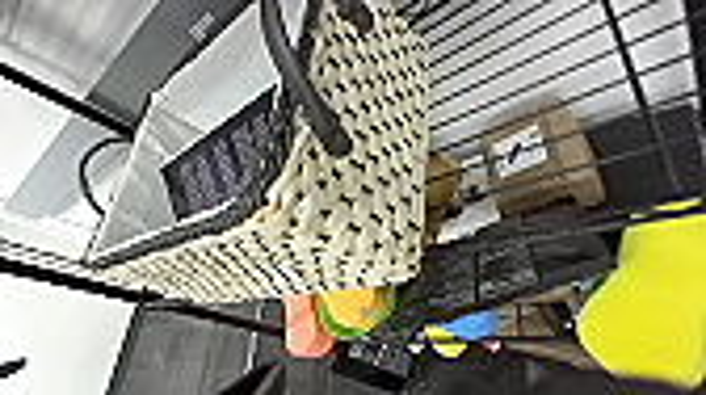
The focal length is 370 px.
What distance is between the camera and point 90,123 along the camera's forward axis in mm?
799

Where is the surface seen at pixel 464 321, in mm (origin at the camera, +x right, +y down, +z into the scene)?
(206, 204, 619)

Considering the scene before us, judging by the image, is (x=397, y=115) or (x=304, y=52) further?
(x=397, y=115)

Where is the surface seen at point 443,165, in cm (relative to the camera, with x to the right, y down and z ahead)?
(19.3, -6.7, 70.3)

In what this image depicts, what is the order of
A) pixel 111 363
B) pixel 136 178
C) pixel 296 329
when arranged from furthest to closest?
pixel 111 363, pixel 296 329, pixel 136 178

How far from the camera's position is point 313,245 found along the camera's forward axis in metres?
0.275

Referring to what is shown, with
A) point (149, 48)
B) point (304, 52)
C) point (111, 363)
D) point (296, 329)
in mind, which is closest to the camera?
point (304, 52)

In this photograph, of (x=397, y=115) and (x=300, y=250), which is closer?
(x=300, y=250)

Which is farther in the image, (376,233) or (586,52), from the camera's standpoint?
(586,52)

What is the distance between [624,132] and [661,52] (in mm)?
130

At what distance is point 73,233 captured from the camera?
1.509 meters

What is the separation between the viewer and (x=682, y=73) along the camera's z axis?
0.570 m

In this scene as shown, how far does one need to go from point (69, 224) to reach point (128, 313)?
1.850m

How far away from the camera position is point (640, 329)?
39.6 cm

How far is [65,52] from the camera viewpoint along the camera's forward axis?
0.676m

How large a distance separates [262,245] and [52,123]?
2.765 ft

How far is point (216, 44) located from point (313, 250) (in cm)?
30.8

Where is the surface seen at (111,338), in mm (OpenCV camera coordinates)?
(-1823, 1084, 2873)

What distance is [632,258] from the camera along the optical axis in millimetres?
402

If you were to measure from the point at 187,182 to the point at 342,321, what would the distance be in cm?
44.7

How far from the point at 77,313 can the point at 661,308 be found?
330.0cm

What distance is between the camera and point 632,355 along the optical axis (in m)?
0.406

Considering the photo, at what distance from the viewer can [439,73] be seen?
63.9cm
